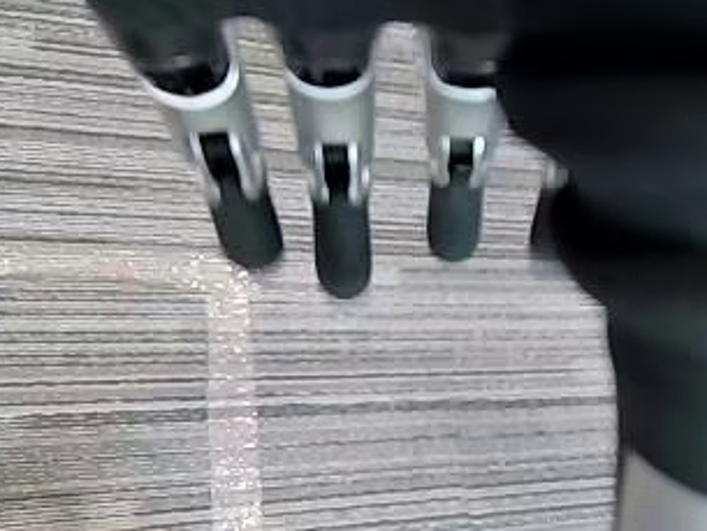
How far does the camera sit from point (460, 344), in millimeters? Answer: 637 millimeters
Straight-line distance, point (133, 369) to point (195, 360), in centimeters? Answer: 4.8 centimeters
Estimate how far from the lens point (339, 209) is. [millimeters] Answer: 160 millimeters
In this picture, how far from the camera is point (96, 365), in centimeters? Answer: 56.0 centimeters
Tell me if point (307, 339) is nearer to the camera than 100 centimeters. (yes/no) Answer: Yes
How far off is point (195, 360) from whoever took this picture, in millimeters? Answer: 578 millimeters
